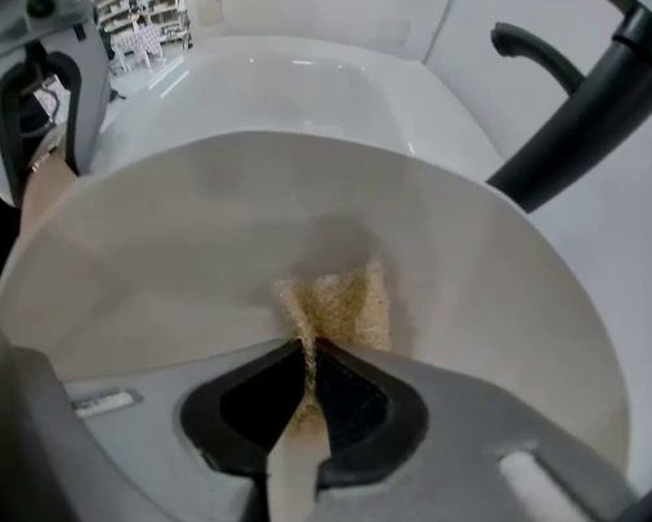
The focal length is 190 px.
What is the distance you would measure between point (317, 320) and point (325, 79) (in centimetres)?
29.4

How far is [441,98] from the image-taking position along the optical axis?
193mm

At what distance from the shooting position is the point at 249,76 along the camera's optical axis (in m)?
0.182

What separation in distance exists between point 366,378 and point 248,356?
5.4cm

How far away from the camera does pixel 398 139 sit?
0.164 meters

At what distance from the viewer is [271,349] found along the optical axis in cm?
9.5

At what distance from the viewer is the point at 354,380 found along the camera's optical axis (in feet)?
0.249

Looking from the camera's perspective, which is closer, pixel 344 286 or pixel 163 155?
pixel 163 155

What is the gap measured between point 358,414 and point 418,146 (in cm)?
20.9

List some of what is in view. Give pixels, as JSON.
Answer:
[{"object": "pan", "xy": [155, 258]}]

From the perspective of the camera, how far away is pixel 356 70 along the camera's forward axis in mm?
207

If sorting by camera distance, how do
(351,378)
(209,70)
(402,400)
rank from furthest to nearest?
(209,70) > (351,378) > (402,400)

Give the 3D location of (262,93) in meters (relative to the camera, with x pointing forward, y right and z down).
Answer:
(0.183, -0.078, -0.209)

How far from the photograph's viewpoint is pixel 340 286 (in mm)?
122

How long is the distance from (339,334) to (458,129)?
24.6cm

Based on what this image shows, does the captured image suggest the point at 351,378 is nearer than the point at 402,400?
No

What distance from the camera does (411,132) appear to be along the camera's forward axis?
0.166 m

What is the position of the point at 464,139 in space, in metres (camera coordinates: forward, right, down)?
(0.164, 0.154, -0.127)
